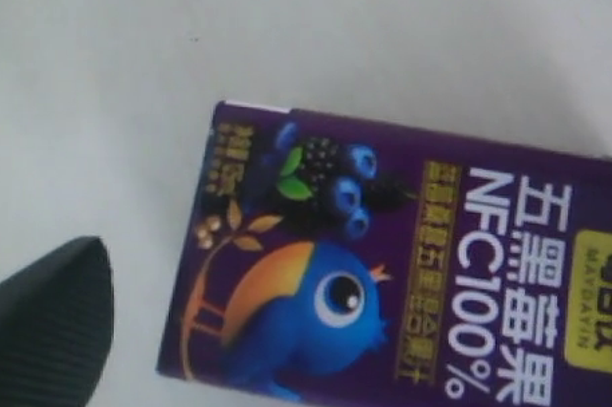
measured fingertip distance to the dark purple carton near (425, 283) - 0.8 centimetres
